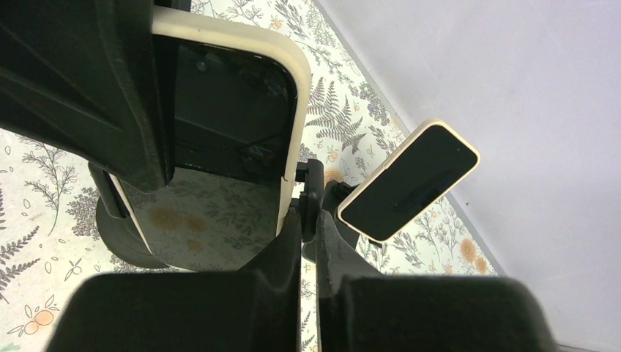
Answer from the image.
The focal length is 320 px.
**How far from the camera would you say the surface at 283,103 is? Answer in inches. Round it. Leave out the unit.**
4

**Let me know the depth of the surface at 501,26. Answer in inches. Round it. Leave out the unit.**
16

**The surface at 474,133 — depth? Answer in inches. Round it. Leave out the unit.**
20

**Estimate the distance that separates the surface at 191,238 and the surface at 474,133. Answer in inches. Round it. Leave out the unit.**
19

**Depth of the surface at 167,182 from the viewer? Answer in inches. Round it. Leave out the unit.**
5

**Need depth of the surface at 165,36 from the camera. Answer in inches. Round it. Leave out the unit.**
3

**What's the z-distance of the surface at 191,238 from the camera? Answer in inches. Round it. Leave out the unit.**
6

